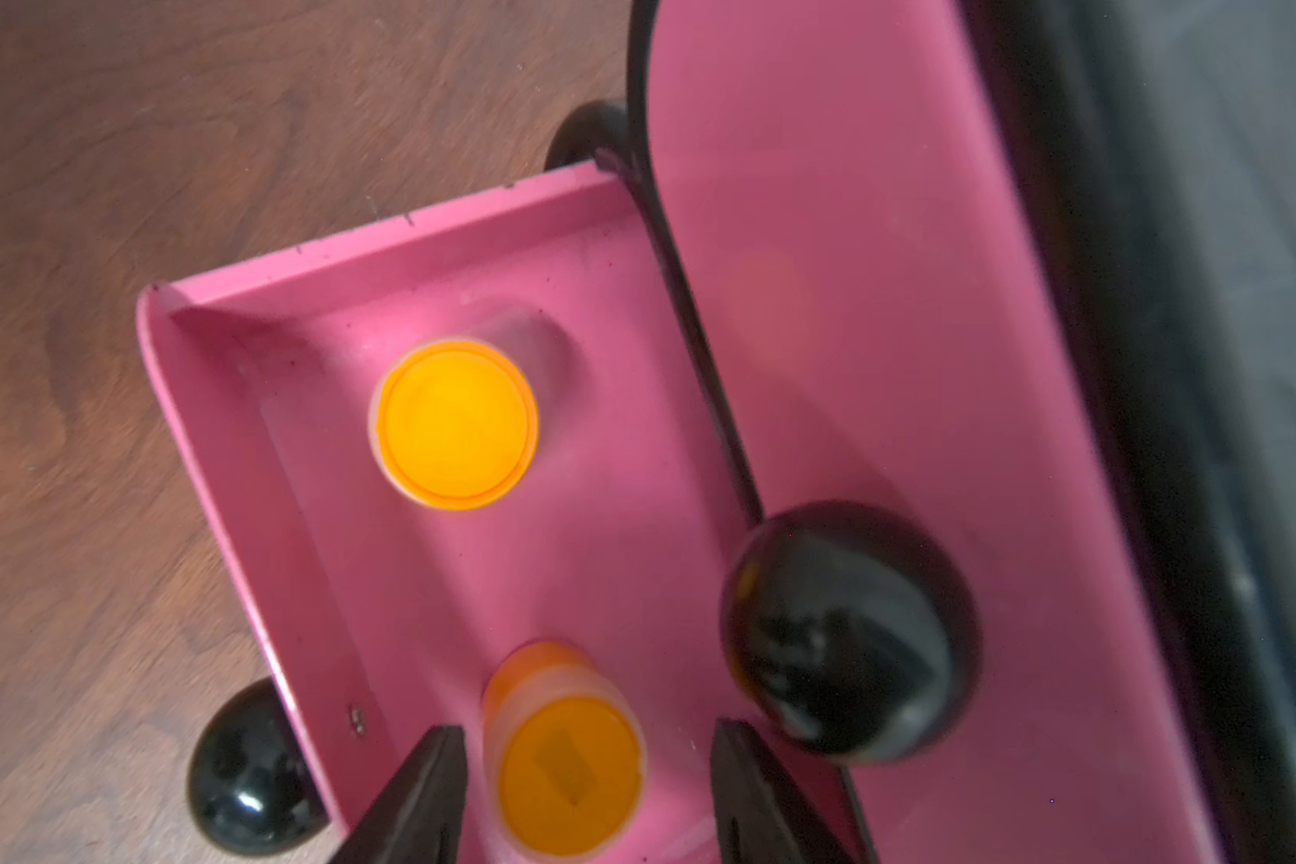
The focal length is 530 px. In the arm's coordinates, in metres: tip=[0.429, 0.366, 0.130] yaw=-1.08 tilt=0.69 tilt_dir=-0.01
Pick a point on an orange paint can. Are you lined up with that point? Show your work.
Orange paint can: at (452, 425)
Where the gripper would land if lowered straight down: (582, 742)
Offset right in the image ≈ -0.027 m
Offset up in the image ≈ 0.059 m
Image right, in the arm's axes = (cos(yaw), sin(yaw)) = (cos(-1.08), sin(-1.08)) = (0.471, -0.882)
Image up, in the arm's axes = (-sin(yaw), cos(yaw)) = (0.882, 0.471)
Move = offset right × image right + offset up × image up = -0.027 × (0.471, -0.882) + 0.059 × (0.882, 0.471) = (0.039, 0.052) m
Target = tip + move = (0.429, 0.366) + (0.039, 0.052) = (0.468, 0.418) m
Distance to move = √(0.039² + 0.052²) = 0.065 m
Lined up (within 0.02 m)? 0.065 ≥ 0.02, so no
